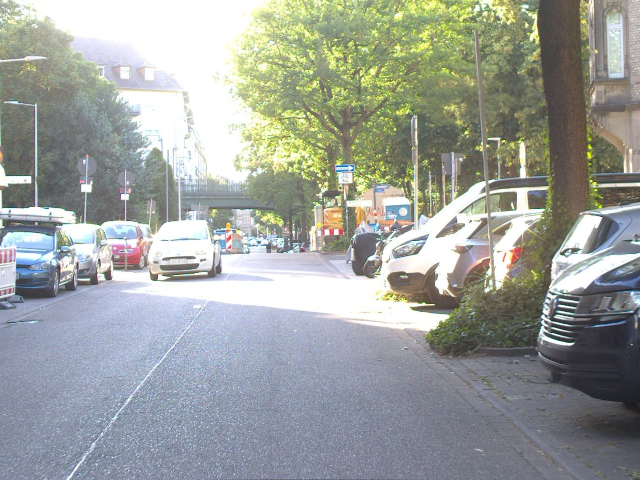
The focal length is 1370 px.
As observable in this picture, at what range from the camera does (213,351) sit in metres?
15.8

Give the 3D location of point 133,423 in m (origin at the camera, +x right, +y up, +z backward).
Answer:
(-1.41, -1.38, -10.37)

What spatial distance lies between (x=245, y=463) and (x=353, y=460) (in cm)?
69

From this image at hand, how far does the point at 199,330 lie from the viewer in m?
18.8

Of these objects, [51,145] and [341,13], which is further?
[51,145]

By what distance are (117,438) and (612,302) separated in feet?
11.8

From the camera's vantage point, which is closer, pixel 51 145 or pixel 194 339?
pixel 194 339

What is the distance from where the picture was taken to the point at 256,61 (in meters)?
52.2

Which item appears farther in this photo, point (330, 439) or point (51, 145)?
point (51, 145)

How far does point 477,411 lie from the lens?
10.9 m

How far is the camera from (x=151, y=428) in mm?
10073

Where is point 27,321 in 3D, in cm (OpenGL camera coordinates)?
(-468, -130, -2186)

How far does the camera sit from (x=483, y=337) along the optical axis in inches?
576

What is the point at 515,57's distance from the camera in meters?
62.1

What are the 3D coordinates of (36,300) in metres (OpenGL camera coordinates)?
(-5.53, -1.17, -26.66)

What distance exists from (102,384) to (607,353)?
530cm

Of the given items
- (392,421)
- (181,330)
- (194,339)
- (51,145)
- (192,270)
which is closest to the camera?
(392,421)

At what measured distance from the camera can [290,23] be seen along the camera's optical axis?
51825mm

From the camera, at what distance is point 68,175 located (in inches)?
2828

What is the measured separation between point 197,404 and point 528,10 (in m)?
53.9

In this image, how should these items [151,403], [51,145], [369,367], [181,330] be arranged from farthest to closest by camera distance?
[51,145] > [181,330] > [369,367] > [151,403]

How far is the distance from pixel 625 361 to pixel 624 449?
0.58 m

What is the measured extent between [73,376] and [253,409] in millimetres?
3128
